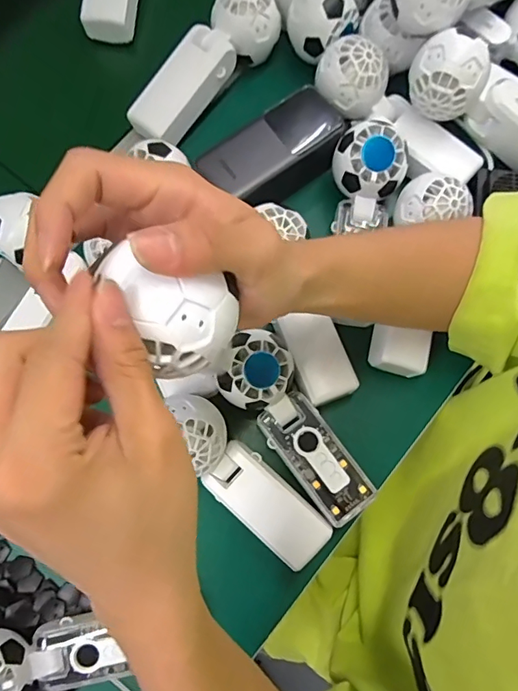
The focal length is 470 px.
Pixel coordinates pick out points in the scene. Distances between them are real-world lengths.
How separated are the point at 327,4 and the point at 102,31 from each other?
0.702 ft

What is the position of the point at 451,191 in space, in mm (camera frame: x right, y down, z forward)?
(156, -121, 394)

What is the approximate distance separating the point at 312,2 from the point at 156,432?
16.94 inches

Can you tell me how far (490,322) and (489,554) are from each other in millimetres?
159

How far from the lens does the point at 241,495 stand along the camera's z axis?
1.166 ft

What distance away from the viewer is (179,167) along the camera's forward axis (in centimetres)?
20.4

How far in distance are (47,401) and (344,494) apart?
0.906 feet

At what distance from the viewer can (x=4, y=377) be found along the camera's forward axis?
15.7 cm

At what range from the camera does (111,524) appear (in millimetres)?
153

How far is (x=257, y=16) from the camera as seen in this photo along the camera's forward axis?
445 mm

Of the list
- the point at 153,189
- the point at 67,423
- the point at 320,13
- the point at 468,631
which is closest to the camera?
the point at 67,423

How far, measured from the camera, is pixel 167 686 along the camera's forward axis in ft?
0.628

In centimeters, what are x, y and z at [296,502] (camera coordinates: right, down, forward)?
(2.9, 12.5, 35.3)

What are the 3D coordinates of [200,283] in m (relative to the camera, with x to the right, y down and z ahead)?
(-0.024, -0.023, 0.190)

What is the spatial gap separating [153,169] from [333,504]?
277 mm

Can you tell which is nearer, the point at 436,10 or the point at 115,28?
the point at 436,10

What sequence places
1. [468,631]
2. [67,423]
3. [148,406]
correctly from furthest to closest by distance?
1. [468,631]
2. [148,406]
3. [67,423]

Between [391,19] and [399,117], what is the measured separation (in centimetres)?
7.7

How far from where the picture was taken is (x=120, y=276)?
7.29 inches

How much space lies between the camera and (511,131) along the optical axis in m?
0.425

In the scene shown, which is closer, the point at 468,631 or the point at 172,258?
the point at 172,258

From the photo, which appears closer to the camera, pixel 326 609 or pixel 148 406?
pixel 148 406

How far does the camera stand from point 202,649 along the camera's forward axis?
19.5 cm
